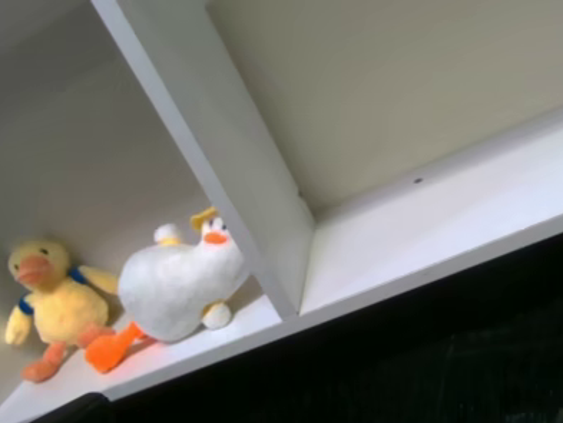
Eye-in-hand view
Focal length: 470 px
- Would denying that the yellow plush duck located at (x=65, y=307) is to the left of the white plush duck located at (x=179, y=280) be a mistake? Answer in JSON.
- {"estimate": "yes"}
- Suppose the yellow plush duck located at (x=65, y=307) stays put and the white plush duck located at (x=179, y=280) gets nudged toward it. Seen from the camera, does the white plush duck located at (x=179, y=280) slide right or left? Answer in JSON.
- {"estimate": "left"}
